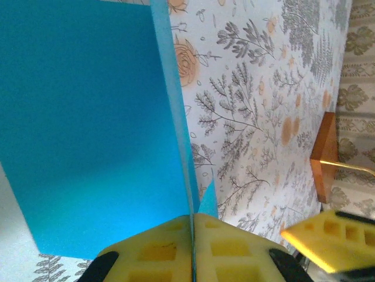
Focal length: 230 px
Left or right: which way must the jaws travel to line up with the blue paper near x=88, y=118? left
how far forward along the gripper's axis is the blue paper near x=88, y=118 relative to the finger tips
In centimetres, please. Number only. 2.0
